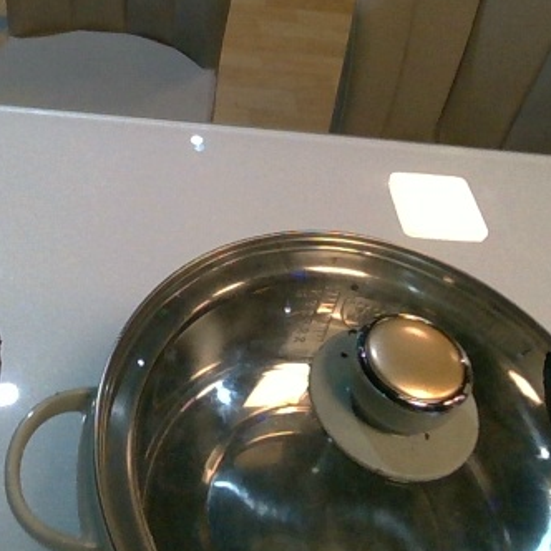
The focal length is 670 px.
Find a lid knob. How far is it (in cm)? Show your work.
Pixel: (415, 375)
Opposite edges: (411, 316), (411, 433)
Size in pixels = 433 - 316 = 117 px
True size: about 4.5 cm
Distance = focal length * true size / size in pixels = 670 * 4.5 / 117 = 25.8 cm
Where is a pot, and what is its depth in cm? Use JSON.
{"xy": [316, 414], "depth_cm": 25.8}
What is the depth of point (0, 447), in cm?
41.7
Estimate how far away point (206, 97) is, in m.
1.287
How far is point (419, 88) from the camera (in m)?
1.128
